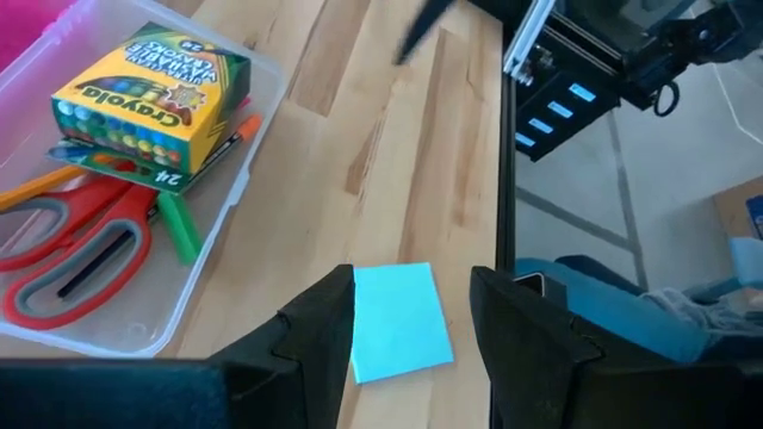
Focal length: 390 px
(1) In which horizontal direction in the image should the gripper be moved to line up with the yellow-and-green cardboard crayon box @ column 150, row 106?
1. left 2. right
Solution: 1
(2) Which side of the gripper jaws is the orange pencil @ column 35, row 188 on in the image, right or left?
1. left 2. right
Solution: 1
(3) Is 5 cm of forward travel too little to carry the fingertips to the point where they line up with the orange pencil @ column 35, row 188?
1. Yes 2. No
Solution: 1
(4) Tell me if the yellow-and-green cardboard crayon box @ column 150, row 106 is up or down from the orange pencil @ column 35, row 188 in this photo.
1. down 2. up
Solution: 2
